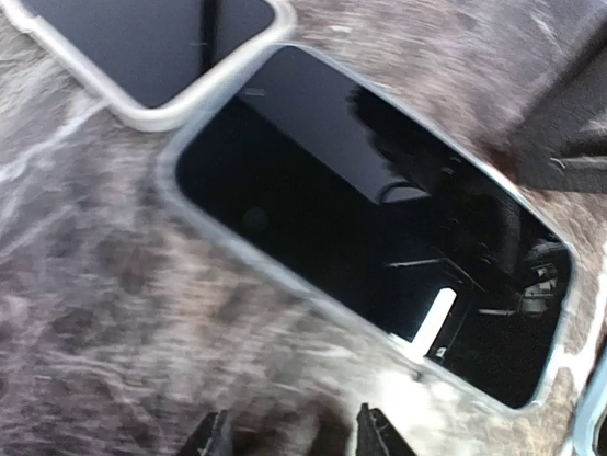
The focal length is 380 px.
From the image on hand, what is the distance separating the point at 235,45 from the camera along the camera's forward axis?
0.394ft

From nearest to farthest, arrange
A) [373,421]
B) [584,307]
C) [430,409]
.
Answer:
1. [373,421]
2. [430,409]
3. [584,307]

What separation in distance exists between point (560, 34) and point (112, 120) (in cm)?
27.3

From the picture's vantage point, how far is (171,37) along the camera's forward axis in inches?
4.57

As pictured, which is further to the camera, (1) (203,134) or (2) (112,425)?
(1) (203,134)

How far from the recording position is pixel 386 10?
0.515 ft

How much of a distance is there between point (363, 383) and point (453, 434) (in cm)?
4.0

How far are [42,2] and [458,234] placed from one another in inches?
7.45

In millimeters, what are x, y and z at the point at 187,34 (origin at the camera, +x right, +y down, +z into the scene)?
(-41, -69, 118)

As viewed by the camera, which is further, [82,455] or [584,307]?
[584,307]

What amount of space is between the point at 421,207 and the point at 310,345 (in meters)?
0.058

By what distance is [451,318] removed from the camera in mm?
115

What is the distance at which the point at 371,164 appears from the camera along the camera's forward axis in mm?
124

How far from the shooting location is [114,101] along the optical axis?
10.7cm

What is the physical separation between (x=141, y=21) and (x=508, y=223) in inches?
6.22

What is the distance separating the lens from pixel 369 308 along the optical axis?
4.41 inches

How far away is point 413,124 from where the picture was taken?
0.133 metres

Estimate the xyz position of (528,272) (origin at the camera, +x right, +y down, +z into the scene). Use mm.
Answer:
(87, 17, 128)

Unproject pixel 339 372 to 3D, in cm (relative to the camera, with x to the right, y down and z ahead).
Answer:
(1.1, 4.3, 10.7)

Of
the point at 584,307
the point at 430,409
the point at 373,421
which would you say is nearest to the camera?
the point at 373,421

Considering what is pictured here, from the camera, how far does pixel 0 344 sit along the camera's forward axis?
87mm

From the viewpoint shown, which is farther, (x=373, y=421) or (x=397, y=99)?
(x=397, y=99)

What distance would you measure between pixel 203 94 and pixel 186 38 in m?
0.026
